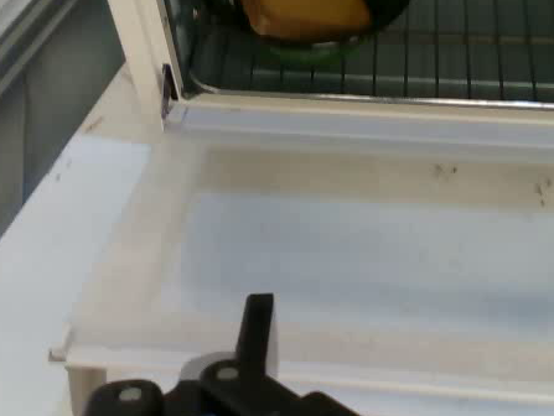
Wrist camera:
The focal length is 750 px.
What depth does the camera see the spot at (397,192) at? Give it in millimetres. Digits only.
560
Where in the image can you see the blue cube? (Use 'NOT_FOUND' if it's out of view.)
NOT_FOUND
Locate a rack with one point. (Use 'NOT_FOUND' if it's out of view.)
(524,35)
Tell me how far into the scene the spot at (176,219) sits, measured from the camera. Give it in millimetres. Digits only.
543
